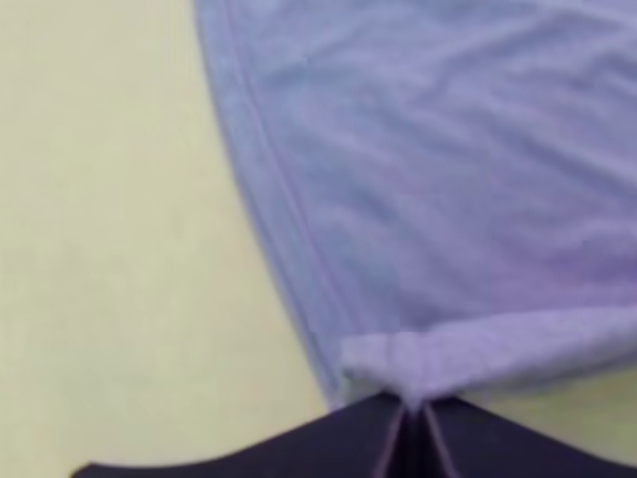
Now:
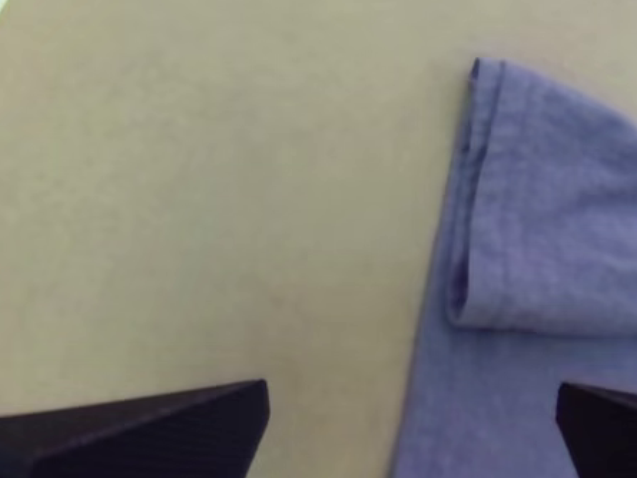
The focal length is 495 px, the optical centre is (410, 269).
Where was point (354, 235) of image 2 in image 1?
[171, 323]
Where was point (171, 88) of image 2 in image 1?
[35, 272]
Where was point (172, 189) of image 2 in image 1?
[59, 341]
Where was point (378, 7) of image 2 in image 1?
[138, 137]
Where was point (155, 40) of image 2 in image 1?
[15, 242]
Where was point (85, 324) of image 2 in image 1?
[47, 446]
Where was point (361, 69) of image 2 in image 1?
[139, 196]
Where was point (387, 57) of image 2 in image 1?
[154, 176]
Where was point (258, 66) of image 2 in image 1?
[77, 230]
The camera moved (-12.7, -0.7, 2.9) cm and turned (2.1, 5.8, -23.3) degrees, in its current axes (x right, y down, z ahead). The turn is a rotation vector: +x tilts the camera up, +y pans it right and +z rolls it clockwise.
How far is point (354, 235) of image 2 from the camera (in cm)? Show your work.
Same point in image 1: (171, 323)
Lens distortion: too large to triangulate
Depth ~ 19.2 cm
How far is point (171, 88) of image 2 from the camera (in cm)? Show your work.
Same point in image 1: (35, 272)
Lens distortion: too large to triangulate
Depth ~ 18.0 cm
